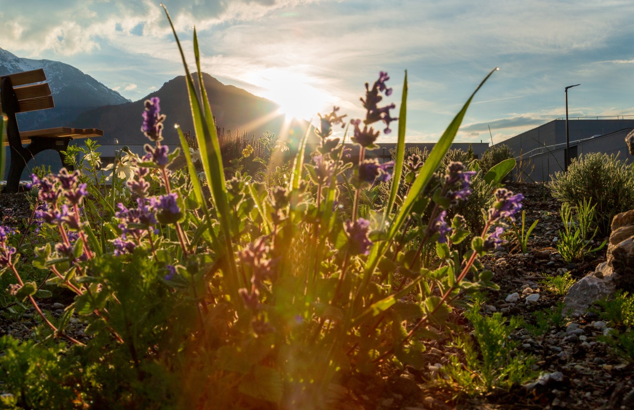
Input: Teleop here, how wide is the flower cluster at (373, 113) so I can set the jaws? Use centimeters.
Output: I'd put it at 3.6 cm.
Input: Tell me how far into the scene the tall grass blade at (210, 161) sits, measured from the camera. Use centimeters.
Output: Approximately 49.2 cm.
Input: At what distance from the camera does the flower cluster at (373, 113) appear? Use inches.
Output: Close to 20.7 in.
